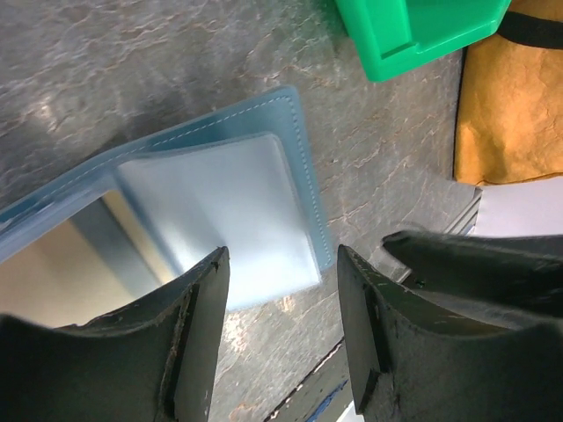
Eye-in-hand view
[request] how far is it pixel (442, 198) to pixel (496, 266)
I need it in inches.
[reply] Approx. 14 in.
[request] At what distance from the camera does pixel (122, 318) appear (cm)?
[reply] Approx. 8 cm.
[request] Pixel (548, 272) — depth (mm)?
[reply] Approx. 135 mm.
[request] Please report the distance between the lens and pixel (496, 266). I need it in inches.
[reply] Approx. 5 in.
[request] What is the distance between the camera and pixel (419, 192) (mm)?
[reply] Approx. 388 mm.
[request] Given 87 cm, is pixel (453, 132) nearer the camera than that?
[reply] Yes.
